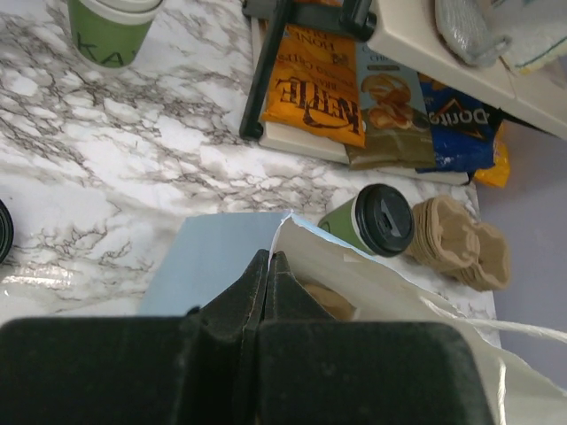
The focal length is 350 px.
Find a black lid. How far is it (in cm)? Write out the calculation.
Position in the image: (384, 217)
Edges: (376, 184), (393, 255)
Size in pixels = sqrt((393 - 376)^2 + (255 - 184)^2) = 73 px
Real size ≈ 8.4 cm
Depth = focal length * real size / size in pixels = 350 * 8.4 / 73 = 40.3 cm
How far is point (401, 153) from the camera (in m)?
0.565
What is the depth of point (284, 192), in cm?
48.5
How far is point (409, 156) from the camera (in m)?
0.574
